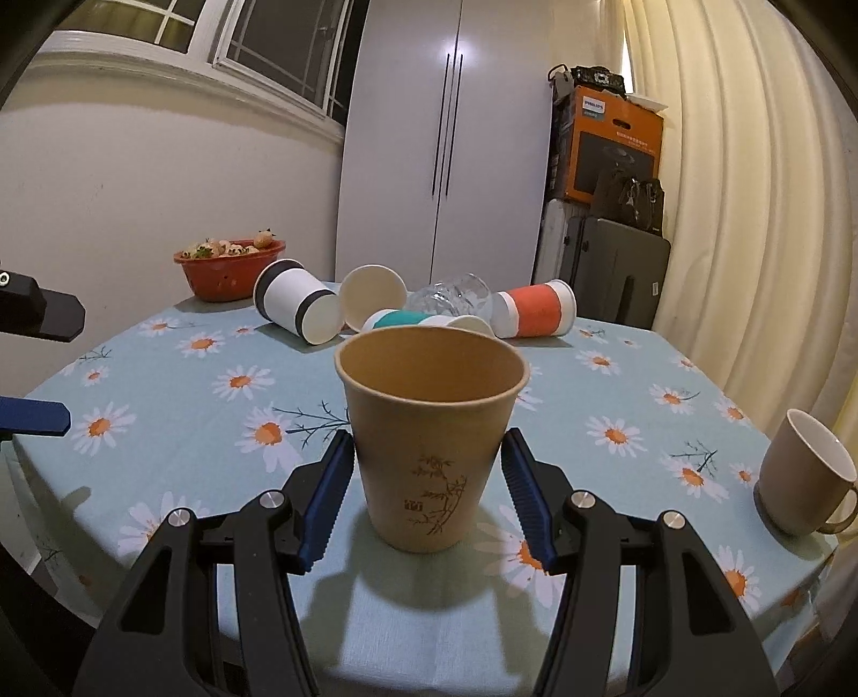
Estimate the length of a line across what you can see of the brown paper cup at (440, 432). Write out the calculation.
True size ≈ 5.3 cm
Edge pixels: (357, 452), (510, 417)
Size in the image = √((510 − 357)² + (452 − 417)²) = 157 px
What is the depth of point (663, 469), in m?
0.186
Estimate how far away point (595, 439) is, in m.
0.221
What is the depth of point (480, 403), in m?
0.091
